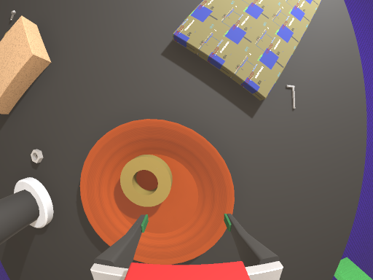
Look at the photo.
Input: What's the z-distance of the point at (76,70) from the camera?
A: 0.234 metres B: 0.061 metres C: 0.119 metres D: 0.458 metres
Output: A: 0.234 metres
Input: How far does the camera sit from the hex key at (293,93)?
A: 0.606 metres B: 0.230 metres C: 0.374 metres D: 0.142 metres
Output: B: 0.230 metres
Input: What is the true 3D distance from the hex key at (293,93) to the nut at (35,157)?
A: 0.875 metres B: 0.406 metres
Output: B: 0.406 metres
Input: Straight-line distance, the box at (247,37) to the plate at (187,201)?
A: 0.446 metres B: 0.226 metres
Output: B: 0.226 metres
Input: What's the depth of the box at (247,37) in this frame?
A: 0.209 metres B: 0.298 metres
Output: A: 0.209 metres
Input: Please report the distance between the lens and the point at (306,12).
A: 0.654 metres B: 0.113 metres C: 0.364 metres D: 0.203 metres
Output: D: 0.203 metres
